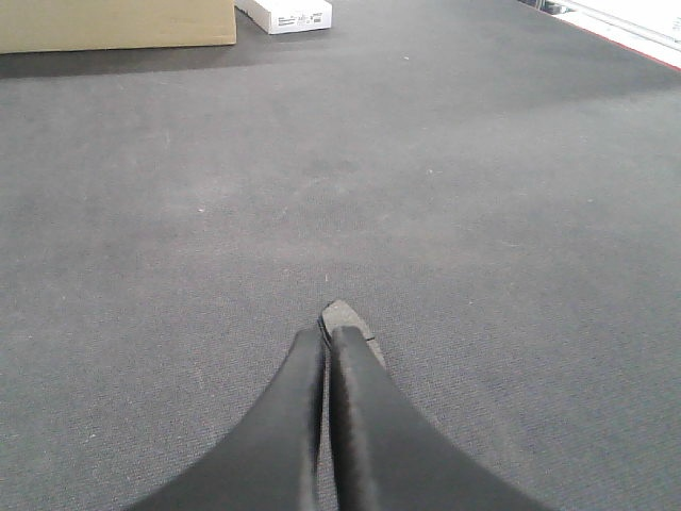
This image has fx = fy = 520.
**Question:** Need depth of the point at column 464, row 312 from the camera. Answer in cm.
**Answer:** 45.1 cm

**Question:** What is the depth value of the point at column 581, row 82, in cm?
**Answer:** 90.4 cm

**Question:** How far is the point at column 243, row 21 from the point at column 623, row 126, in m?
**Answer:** 0.768 m

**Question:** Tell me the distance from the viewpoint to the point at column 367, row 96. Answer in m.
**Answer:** 0.827 m

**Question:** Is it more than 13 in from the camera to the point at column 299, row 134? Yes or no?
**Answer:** Yes

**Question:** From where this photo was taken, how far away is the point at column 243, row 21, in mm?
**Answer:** 1128 mm

